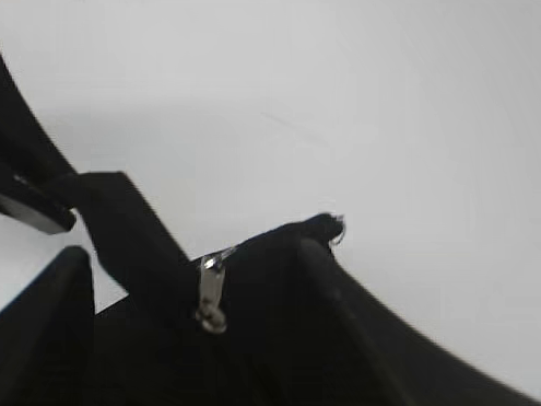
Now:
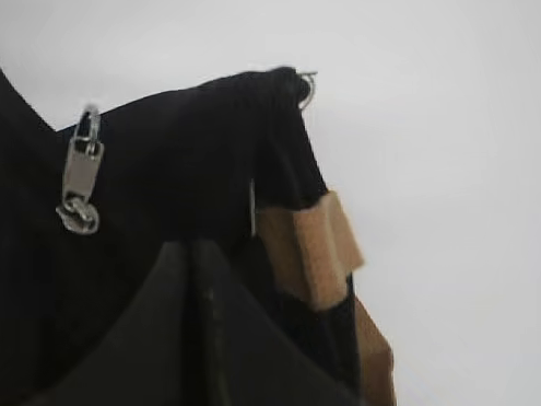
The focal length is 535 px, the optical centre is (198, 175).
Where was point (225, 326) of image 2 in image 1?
on the gripper
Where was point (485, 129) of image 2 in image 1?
[503, 249]
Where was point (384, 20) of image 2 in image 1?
[385, 169]
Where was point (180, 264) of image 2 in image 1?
on the gripper
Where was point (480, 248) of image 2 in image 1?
[529, 362]
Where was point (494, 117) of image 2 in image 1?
[508, 237]
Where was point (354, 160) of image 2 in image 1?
[387, 291]
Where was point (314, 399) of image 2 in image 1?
on the gripper
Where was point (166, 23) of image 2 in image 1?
[205, 196]
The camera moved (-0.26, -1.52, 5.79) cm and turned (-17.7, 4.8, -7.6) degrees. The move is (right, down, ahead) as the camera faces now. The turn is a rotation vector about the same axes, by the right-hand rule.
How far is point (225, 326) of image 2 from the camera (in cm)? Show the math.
In image 1: it moves with the camera, so can't triangulate
Depth ≈ 8.4 cm
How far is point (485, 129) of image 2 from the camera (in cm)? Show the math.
In image 1: (503, 249)
Lens distortion: small
Corrected for the turn = (503, 249) rotated by (17.7, -4.8, 7.6) degrees = (444, 118)
Shift in x = 444 − 485 = -41 px
Pixels from centre = 444 − 198 = 246 px
Depth = (focal length × move right − pixels from centre × move ahead) ÷ shift = (535 × (-0.26) − 246 × 5.79) ÷ (-41) = (-139.1 − 1424.34) ÷ (-41) = -1563.44 ÷ (-41) = 38.1 cm
